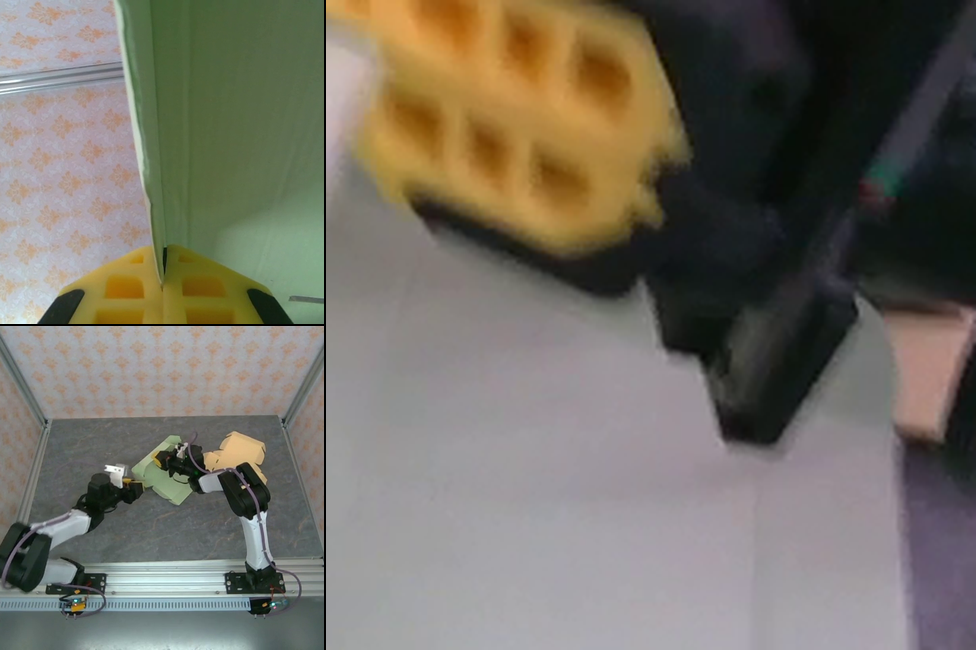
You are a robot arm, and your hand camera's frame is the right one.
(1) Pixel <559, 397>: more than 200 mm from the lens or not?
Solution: yes
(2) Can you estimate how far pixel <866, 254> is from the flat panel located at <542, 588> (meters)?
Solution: ~0.111 m
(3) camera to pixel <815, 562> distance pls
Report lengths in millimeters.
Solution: ~321 mm
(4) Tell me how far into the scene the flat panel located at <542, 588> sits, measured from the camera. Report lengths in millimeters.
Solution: ~270 mm
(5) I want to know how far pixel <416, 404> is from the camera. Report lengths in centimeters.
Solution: ~28.5 cm
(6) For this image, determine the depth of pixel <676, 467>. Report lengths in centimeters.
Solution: ~31.7 cm
